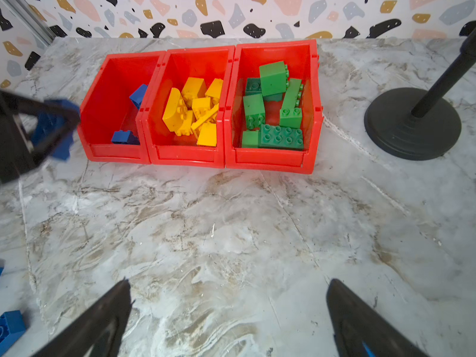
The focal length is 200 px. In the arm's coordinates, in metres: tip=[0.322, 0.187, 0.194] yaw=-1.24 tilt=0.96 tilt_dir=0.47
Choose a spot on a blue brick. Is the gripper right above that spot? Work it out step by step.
Blue brick: at (135, 99)
Where the gripper would land: (253, 288)
Offset right in the picture ≈ -0.198 m
Offset up in the picture ≈ 0.291 m
Picture right, in the arm's axes = (cos(yaw), sin(yaw)) = (cos(-1.24), sin(-1.24)) = (0.325, -0.946)
Picture up, in the arm's axes = (-sin(yaw), cos(yaw)) = (0.946, 0.325)
Move = offset right × picture right + offset up × picture up = -0.198 × (0.325, -0.946) + 0.291 × (0.946, 0.325) = (0.211, 0.282) m
Goal = tip + move = (0.322, 0.187) + (0.211, 0.282) = (0.533, 0.469) m
Length of the move = √(0.211² + 0.282²) = 0.352 m
Lined up (within 0.02 m)? 0.352 ≥ 0.02, so no
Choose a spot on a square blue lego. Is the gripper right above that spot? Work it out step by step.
Square blue lego: at (6, 330)
Where the gripper would land: (253, 288)
Offset right in the picture ≈ -0.326 m
Offset up in the picture ≈ -0.046 m
Picture right, in the arm's axes = (cos(yaw), sin(yaw)) = (cos(-1.24), sin(-1.24)) = (0.325, -0.946)
Picture up, in the arm's axes = (-sin(yaw), cos(yaw)) = (0.946, 0.325)
Move = offset right × picture right + offset up × picture up = -0.326 × (0.325, -0.946) + (-0.046) × (0.946, 0.325) = (-0.149, 0.293) m
Goal = tip + move = (0.322, 0.187) + (-0.149, 0.293) = (0.173, 0.480) m
Length of the move = √((-0.149)² + 0.293²) = 0.329 m
Lined up (within 0.02 m)? 0.329 ≥ 0.02, so no
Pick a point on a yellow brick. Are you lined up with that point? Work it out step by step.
Yellow brick: at (175, 112)
Where the gripper would land: (253, 288)
Offset right in the picture ≈ -0.107 m
Offset up in the picture ≈ 0.234 m
Picture right, in the arm's axes = (cos(yaw), sin(yaw)) = (cos(-1.24), sin(-1.24)) = (0.325, -0.946)
Picture up, in the arm's axes = (-sin(yaw), cos(yaw)) = (0.946, 0.325)
Move = offset right × picture right + offset up × picture up = -0.107 × (0.325, -0.946) + 0.234 × (0.946, 0.325) = (0.187, 0.177) m
Goal = tip + move = (0.322, 0.187) + (0.187, 0.177) = (0.509, 0.364) m
Length of the move = √(0.187² + 0.177²) = 0.257 m
Lined up (within 0.02 m)? 0.257 ≥ 0.02, so no
